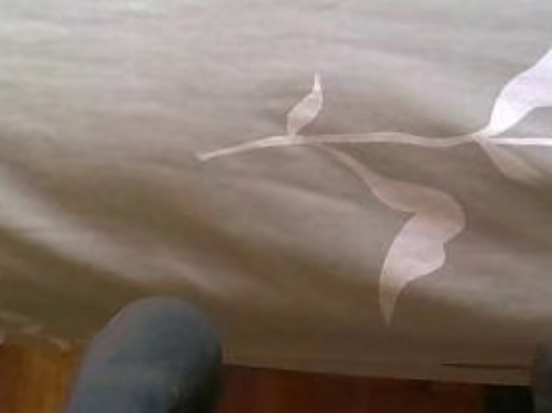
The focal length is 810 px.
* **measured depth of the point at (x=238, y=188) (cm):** 28
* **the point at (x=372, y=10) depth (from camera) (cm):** 27
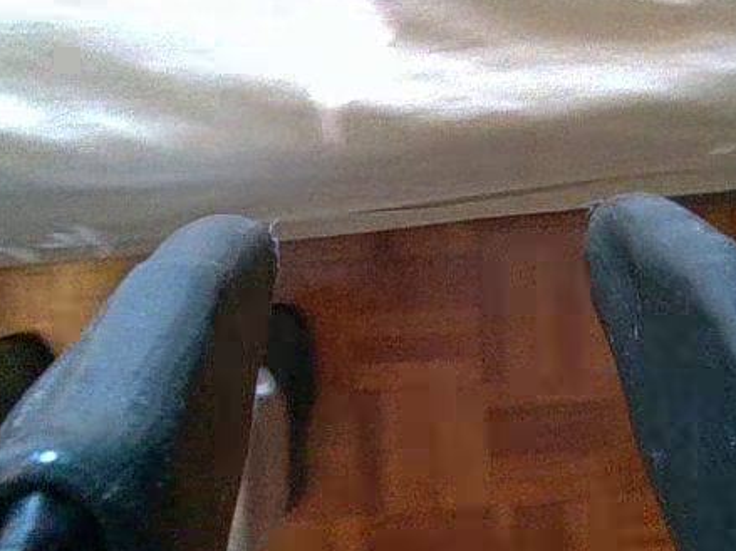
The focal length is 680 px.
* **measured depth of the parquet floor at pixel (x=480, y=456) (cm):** 75
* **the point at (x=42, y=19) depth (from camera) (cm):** 24
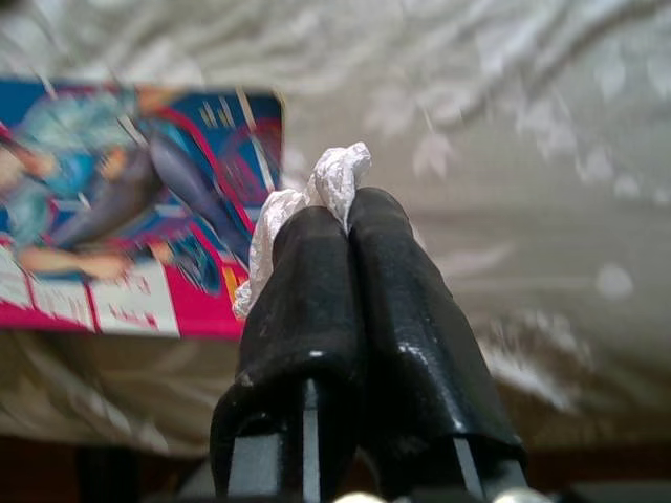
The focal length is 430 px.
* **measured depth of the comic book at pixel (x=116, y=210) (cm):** 24
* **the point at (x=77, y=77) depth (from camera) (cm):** 26
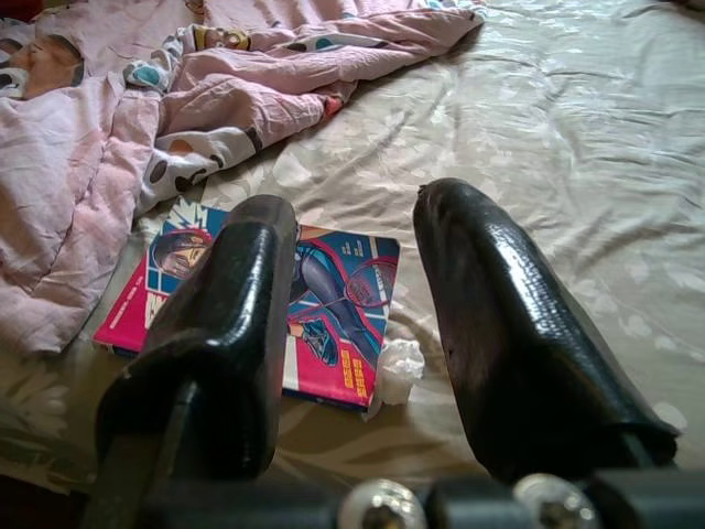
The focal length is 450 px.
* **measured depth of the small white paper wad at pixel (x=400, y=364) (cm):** 30
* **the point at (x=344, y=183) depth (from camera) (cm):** 46
